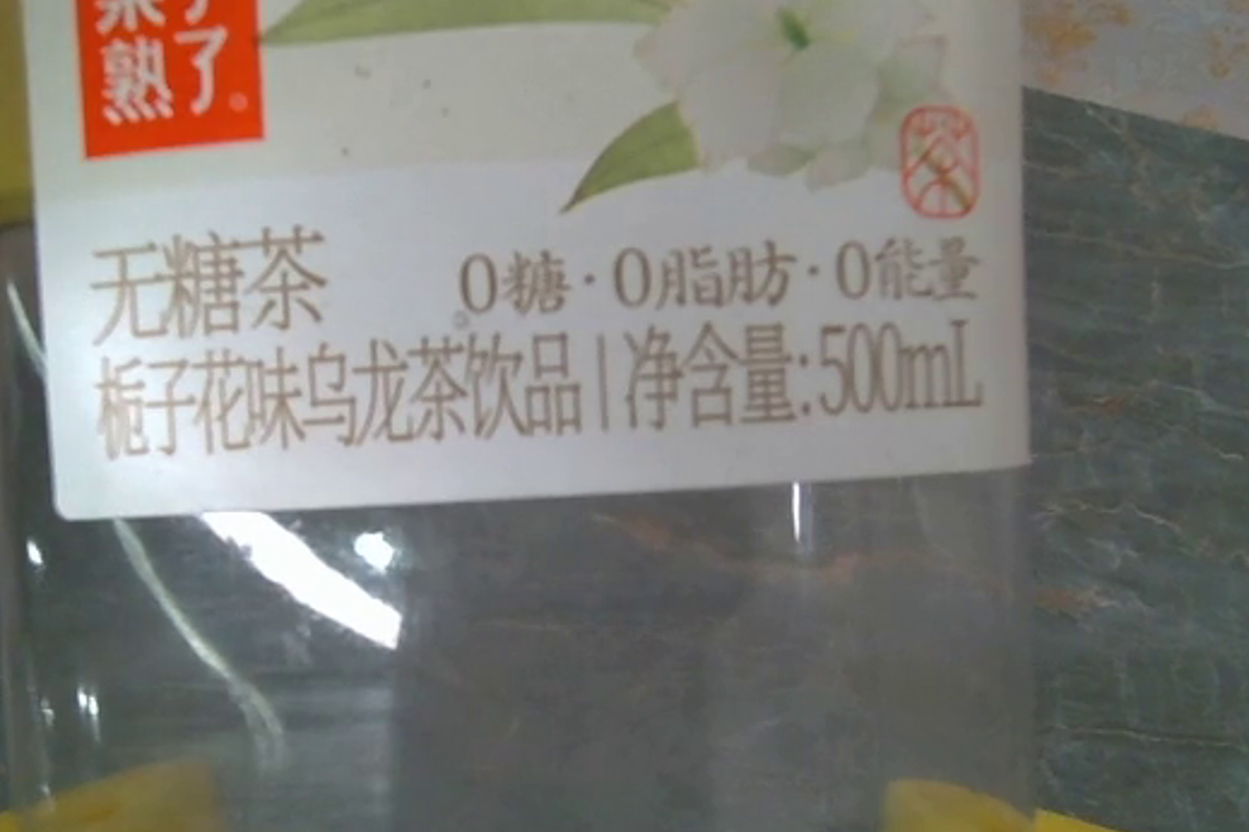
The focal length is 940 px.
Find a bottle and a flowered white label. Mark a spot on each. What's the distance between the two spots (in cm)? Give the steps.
Bottle: pixel (501, 287), depth ≈ 4.8 cm
Flowered white label: pixel (463, 198), depth ≈ 4.8 cm
Difference in the image plane ≈ 0.5 cm
Depth difference = 4.8 - 4.8 = 0.0 cm
Total distance = √(difference in the image plane² + depth difference²) = √(0.5² + 0.0²) = 0.5 cm
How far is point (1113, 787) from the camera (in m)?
0.27
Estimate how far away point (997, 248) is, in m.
0.05
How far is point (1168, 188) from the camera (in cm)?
39.9
